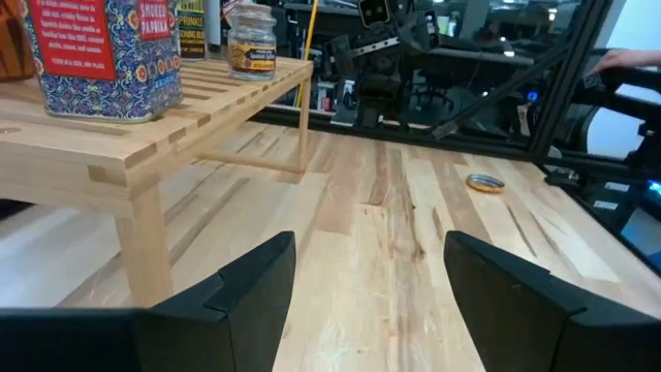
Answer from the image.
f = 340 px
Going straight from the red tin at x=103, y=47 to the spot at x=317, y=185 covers 37.8 centimeters.
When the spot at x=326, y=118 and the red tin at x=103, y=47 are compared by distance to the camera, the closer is the red tin at x=103, y=47.
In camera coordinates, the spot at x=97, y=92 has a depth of 14.9 centimeters.
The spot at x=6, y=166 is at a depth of 13.8 centimeters.
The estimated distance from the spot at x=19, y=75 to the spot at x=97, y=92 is 10.2 centimeters.
